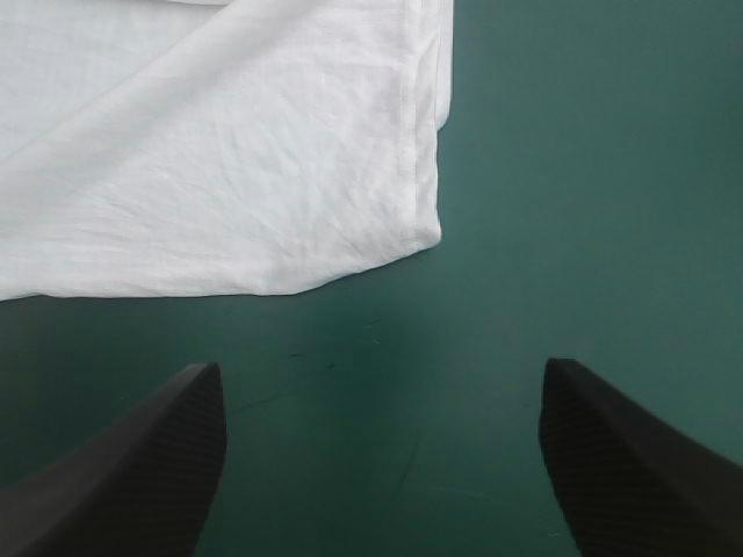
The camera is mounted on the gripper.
In its own frame, the gripper should go toward the T-shirt near column 233, row 152 by 7.3 centimeters to the left and 1.6 centimeters up.
The forward distance from the fingertips along the gripper's axis to the T-shirt near column 233, row 152 is 19.4 centimeters.
